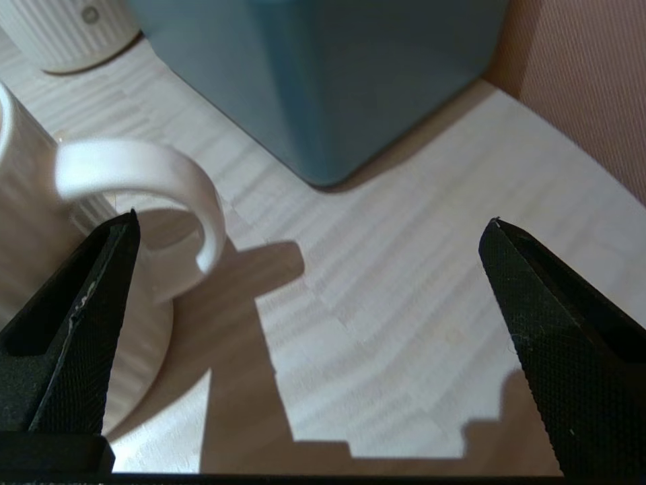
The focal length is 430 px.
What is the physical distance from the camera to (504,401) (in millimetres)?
138

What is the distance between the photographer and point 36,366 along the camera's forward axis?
0.209ft

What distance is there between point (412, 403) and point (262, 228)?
0.090 m

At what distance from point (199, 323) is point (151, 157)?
8.4 centimetres

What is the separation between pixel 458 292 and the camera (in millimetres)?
158

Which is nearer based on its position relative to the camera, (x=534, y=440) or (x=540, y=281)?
(x=540, y=281)

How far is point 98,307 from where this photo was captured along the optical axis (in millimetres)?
81

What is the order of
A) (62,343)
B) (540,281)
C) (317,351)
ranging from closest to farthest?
(62,343) → (540,281) → (317,351)

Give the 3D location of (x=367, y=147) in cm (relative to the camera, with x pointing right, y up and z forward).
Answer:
(1.7, 3.8, 17.7)

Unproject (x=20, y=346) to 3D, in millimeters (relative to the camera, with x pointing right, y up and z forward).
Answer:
(-51, -17, 68)

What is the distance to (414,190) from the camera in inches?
7.20

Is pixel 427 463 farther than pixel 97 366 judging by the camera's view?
Yes

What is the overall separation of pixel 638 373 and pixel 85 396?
93mm

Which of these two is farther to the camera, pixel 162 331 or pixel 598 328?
pixel 162 331

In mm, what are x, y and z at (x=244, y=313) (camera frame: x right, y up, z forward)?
(-30, -27, 164)

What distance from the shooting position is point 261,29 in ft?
0.401

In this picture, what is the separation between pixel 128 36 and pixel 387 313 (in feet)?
0.807

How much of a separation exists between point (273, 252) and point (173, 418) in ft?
0.236

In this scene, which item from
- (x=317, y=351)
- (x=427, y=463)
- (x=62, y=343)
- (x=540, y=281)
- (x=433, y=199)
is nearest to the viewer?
(x=62, y=343)

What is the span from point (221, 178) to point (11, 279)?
123mm

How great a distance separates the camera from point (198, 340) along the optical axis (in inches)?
6.32

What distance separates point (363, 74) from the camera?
146 mm

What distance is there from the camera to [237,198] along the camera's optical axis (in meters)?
0.193
